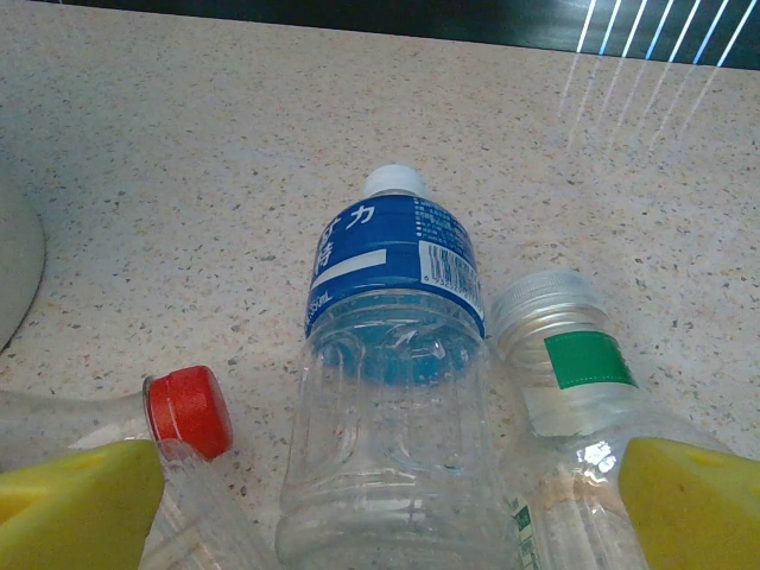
### To get to the blue-labelled bottle at (386,392), must the red-capped bottle at (189,410) move right or left in the picture?
right

### If the robot picked up the blue-labelled bottle at (386,392), would it need to carry it left or right to reach the green-tagged bottle at (570,369)?
right

